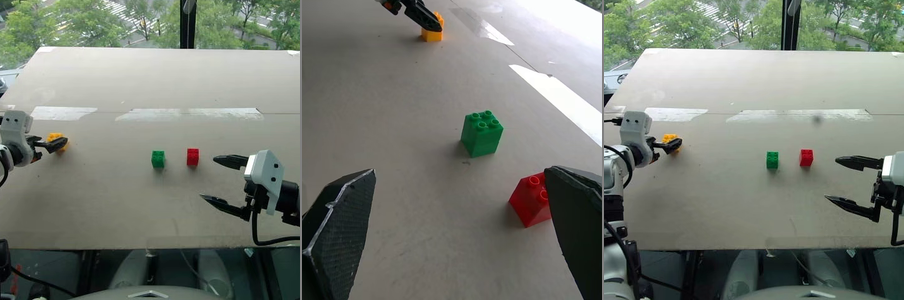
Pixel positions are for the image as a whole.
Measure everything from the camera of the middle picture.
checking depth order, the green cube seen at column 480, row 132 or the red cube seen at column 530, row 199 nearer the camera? The red cube
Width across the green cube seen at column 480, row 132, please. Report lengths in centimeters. About 5.0 centimeters
